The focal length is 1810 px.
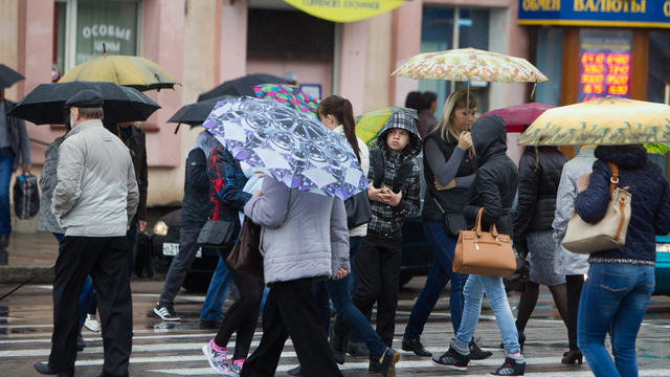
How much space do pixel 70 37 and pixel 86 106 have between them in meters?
17.8

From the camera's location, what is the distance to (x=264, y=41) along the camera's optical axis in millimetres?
32469

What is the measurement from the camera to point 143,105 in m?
14.7

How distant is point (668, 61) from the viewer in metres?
36.5

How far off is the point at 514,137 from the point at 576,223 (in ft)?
83.9

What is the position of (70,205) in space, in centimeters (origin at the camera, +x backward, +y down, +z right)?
(-1163, 11, -170)

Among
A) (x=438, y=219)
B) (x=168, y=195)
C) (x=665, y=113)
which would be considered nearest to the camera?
(x=665, y=113)

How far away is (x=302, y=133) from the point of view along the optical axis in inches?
408

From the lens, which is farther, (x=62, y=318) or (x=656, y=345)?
(x=656, y=345)

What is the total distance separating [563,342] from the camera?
1611 centimetres

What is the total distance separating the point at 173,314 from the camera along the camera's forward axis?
17.2m

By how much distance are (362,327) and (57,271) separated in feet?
6.93

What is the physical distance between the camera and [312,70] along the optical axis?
33344mm

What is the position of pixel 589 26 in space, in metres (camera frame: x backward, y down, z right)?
(-35.19, -3.15, 4.97)

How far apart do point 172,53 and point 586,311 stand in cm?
2052

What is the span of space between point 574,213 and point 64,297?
3.46m

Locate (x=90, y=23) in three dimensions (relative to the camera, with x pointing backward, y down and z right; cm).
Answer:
(-3005, -274, -407)

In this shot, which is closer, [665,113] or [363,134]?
[665,113]

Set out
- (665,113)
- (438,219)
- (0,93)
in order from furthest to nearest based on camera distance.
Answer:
(0,93), (438,219), (665,113)

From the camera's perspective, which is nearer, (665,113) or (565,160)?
(665,113)

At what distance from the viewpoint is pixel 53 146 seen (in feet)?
43.8

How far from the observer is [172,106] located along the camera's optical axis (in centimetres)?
3045

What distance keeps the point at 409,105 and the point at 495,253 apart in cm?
1451
